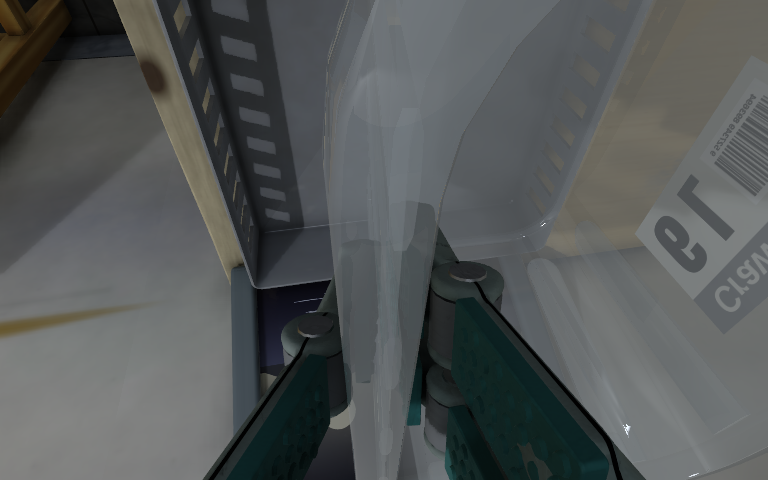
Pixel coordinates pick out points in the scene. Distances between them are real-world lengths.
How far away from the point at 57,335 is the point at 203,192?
249 millimetres

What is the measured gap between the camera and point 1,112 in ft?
2.124

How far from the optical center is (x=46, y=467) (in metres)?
0.363

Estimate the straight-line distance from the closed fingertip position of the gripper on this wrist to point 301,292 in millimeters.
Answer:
301

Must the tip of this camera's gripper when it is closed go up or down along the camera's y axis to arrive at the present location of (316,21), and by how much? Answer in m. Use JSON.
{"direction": "up", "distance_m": 0.151}

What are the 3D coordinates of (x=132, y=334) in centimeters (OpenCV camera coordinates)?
(-26.0, 9.8, 44.8)

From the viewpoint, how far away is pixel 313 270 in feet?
1.205

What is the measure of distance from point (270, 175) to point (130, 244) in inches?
11.40

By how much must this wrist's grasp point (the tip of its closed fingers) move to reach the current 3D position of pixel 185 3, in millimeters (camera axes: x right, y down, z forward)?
(-110, -144, 107)

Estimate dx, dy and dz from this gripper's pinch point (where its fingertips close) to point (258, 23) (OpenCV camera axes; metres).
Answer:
(-0.078, -0.147, 0.135)

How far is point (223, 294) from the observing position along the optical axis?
1.584 ft

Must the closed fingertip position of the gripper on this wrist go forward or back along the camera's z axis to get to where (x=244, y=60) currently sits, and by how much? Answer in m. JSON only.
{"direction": "forward", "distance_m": 0.149}

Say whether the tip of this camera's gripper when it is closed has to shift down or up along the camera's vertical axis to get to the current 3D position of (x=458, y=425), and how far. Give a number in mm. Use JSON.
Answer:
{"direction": "down", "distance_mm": 22}

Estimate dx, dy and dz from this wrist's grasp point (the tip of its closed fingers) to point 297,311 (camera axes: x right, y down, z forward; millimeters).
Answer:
(-83, 53, 279)

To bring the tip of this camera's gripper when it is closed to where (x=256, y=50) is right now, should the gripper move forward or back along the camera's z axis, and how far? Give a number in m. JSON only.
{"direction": "forward", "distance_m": 0.146}

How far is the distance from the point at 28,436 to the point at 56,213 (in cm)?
30.0

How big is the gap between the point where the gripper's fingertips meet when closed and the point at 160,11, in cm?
17.0

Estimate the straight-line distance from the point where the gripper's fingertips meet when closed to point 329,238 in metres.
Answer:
0.266

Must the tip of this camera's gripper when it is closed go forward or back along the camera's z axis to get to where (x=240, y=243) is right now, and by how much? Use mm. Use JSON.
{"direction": "forward", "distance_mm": 184}

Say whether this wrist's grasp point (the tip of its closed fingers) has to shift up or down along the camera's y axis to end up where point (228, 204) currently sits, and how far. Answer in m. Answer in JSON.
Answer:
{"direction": "up", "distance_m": 0.038}
